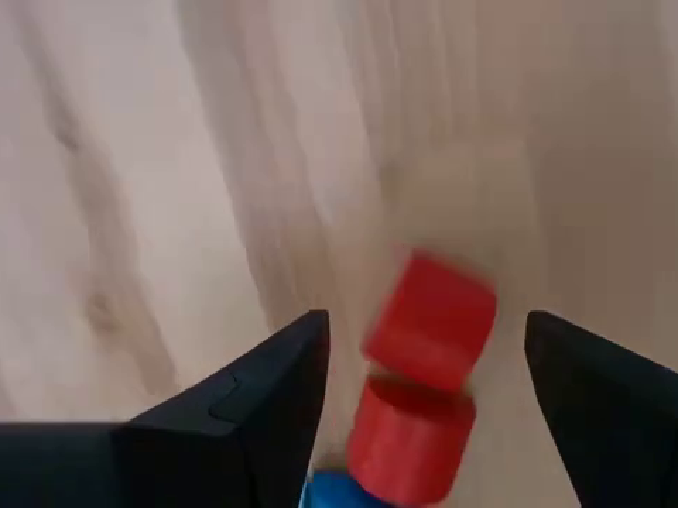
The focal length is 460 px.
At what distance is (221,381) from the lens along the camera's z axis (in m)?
0.07

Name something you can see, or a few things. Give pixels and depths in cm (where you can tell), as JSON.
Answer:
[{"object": "red cylinder", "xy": [410, 439], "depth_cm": 13.5}, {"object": "red cube", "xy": [431, 319], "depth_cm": 13.3}, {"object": "blue block", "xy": [336, 494]}]

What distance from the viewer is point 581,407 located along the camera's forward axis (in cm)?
7.7

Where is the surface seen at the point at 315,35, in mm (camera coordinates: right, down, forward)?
(-7, -66, 140)

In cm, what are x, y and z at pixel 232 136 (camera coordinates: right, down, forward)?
(-3.3, -3.7, 14.7)

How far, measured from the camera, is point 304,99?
0.14 meters

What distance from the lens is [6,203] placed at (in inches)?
6.19

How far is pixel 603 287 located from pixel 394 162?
0.262ft

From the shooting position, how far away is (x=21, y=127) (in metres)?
0.15

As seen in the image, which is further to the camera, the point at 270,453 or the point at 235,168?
the point at 235,168

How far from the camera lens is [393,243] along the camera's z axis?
14.7cm

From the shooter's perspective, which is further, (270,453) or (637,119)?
(637,119)

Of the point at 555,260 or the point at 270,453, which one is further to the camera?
the point at 555,260

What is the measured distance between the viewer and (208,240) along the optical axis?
153 millimetres

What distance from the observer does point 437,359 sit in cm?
13.1

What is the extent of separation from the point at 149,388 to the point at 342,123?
4.35 inches

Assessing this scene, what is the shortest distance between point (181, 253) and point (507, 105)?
114mm

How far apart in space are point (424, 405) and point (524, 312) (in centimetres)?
4.5
